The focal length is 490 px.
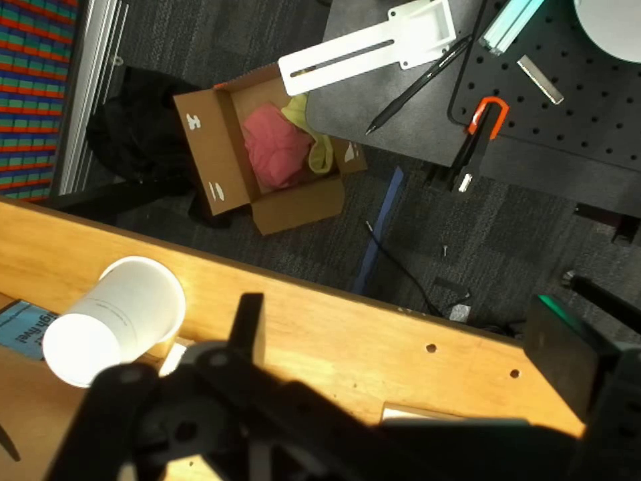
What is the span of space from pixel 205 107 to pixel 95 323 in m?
0.733

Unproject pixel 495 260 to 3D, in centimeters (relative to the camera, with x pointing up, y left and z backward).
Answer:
(-5.7, -48.8, -138.9)

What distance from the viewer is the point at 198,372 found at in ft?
0.362

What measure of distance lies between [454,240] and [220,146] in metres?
0.712

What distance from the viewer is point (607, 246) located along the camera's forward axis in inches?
53.68

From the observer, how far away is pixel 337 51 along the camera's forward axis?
49.6 centimetres

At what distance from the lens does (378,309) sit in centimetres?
45.5

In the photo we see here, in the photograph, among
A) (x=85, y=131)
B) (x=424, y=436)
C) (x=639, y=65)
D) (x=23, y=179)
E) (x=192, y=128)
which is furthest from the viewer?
(x=85, y=131)

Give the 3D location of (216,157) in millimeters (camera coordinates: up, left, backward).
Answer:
(176, 222, -1031)

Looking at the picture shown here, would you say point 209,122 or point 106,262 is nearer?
point 106,262

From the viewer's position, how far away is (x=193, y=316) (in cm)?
47.5

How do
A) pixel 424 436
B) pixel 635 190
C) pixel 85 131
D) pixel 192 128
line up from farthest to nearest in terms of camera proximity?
pixel 85 131 > pixel 192 128 > pixel 635 190 > pixel 424 436

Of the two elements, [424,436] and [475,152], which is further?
[475,152]

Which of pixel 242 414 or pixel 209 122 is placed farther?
pixel 209 122

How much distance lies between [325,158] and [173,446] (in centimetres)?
102.4

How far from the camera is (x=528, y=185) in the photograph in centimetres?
53.9

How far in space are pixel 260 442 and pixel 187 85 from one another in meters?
1.317

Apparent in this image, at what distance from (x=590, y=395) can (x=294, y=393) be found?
0.082m

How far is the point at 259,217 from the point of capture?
111.1 cm

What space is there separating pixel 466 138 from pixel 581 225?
3.297 ft

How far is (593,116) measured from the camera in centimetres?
49.9

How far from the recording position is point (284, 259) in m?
1.433

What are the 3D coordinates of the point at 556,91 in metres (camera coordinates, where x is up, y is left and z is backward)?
(0.147, -0.232, -0.491)
